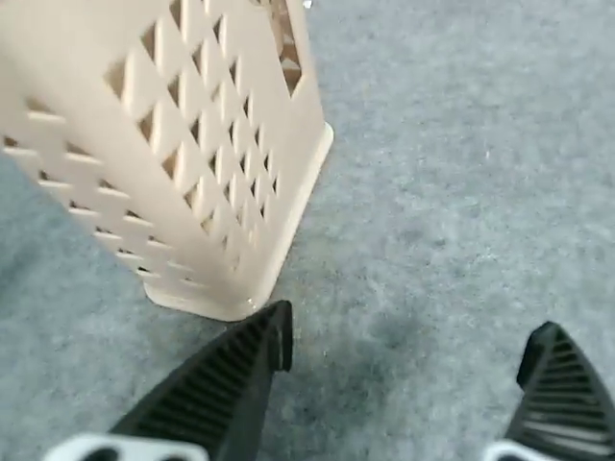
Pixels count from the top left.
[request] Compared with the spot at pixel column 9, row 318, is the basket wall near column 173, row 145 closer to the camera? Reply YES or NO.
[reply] YES
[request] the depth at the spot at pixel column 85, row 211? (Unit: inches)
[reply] 5.8 in
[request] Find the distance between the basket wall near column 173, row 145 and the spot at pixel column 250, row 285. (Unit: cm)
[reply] 8.2 cm
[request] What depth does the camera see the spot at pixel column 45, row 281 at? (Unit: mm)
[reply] 239 mm
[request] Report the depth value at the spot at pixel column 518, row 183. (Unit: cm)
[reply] 22.2 cm
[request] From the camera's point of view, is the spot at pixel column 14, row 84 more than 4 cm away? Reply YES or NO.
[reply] YES
